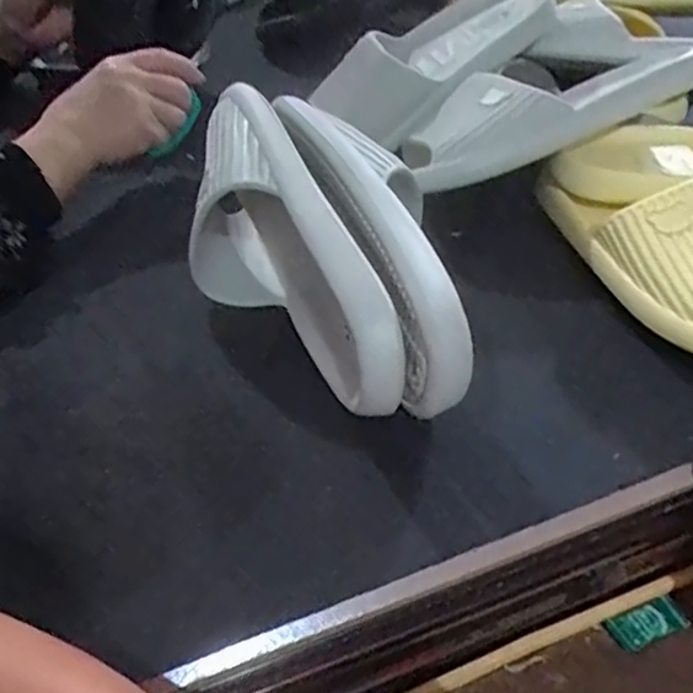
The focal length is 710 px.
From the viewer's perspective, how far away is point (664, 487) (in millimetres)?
375

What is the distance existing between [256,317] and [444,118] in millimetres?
213

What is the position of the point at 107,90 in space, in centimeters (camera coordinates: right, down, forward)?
(-17.9, -19.2, 53.5)

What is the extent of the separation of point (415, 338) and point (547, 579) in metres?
0.142

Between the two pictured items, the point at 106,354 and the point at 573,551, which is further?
the point at 106,354

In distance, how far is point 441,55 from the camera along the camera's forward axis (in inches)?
24.10

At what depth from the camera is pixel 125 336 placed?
478mm

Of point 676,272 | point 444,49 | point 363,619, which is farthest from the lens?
point 444,49

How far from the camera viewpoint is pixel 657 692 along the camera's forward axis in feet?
1.293

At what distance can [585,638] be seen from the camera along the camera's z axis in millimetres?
424

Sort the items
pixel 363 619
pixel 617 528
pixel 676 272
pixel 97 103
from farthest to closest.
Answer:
pixel 97 103 → pixel 676 272 → pixel 617 528 → pixel 363 619

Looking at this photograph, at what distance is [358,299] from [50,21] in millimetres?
535

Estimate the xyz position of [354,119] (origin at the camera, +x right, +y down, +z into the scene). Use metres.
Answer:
(0.007, -0.190, 0.597)

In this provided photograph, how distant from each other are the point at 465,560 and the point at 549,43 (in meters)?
0.446

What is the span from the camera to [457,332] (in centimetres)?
35.8

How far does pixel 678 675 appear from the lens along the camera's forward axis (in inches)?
15.77

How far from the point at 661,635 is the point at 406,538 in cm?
18.3

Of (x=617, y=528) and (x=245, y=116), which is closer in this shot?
(x=617, y=528)

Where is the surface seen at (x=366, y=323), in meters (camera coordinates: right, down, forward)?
(0.010, -0.011, 0.353)

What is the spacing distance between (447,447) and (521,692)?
0.145m

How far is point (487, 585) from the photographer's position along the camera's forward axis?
353 mm

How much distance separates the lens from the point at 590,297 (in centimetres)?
47.8

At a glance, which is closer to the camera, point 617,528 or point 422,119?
point 617,528
